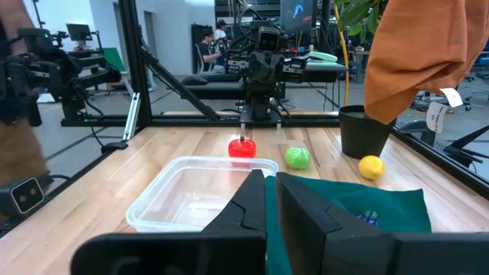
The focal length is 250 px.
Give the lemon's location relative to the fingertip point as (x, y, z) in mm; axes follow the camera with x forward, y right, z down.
344, 224, 27
